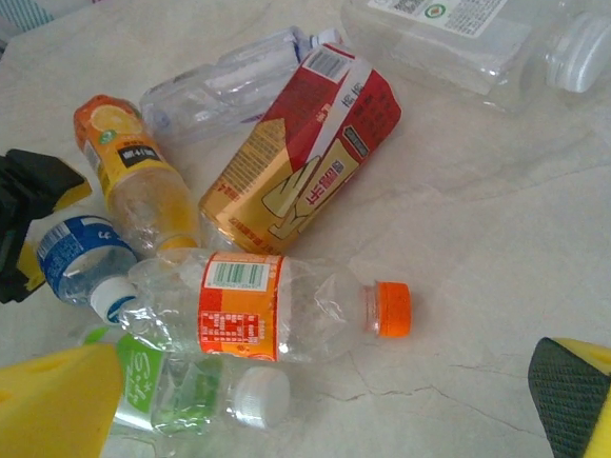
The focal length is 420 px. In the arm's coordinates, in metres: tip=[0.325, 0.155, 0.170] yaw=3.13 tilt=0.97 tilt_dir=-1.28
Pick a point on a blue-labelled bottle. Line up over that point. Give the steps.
Blue-labelled bottle: pixel (79, 247)
Going straight down, the gripper lands at: (443, 386)
Offset right in the picture ≈ -0.245 m
Offset up in the picture ≈ 0.100 m
Picture right, in the arm's axes = (cos(yaw), sin(yaw)) = (cos(3.13), sin(3.13)) = (-1.000, 0.012)
Picture up, in the arm's axes = (-sin(yaw), cos(yaw)) = (-0.012, -1.000)
Move = offset right * picture right + offset up * picture up = -0.245 * (-1.000, 0.012) + 0.100 * (-0.012, -1.000) = (0.244, -0.103) m
Target = tip + move = (0.325, 0.155) + (0.244, -0.103) = (0.569, 0.052) m
Length of the move = sqrt(0.244^2 + (-0.103)^2) = 0.265 m
Lined up before the move (within 0.02 m)? 0.265 >= 0.02, so no
